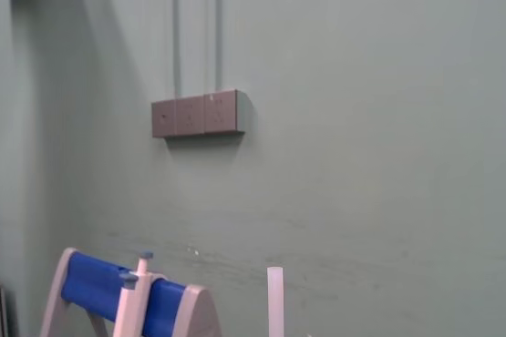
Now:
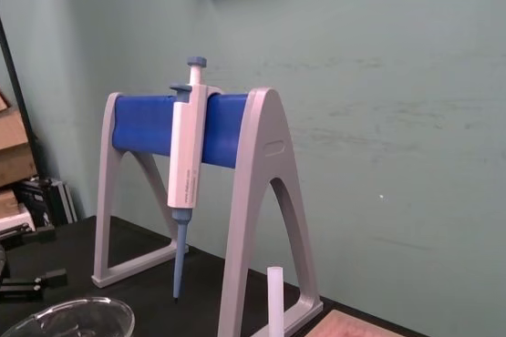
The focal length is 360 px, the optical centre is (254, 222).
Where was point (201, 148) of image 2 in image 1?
[142, 326]
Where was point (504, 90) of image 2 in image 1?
[399, 261]
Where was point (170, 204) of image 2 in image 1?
out of view
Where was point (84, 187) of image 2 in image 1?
[21, 292]
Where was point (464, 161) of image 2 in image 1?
[374, 314]
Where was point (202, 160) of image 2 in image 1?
[142, 335]
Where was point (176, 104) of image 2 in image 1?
[123, 291]
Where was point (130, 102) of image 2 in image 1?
[84, 262]
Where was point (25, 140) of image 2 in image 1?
out of view
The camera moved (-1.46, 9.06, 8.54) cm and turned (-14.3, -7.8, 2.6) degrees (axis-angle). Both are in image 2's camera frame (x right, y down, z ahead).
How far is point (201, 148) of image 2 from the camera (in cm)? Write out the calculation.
Same point in image 1: (142, 326)
Lens distortion: small
Without the rotation = (142, 326) rotated by (14.3, 7.8, -2.6) degrees = (200, 235)
Shift in y = 235 - 148 = 87 px
Pixels from centre = 235 - 222 = 13 px
Depth = (focal length × move down - pixels from centre × move ahead) / shift = (360 × 9.06 - 13 × 8.54) / 87 = (3261.6 - 111.02) / 87 = 3150.58 / 87 = 36.2 cm
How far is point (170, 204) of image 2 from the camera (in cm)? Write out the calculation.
Same point in image 1: out of view, so can't triangulate
Depth ≈ 35.8 cm
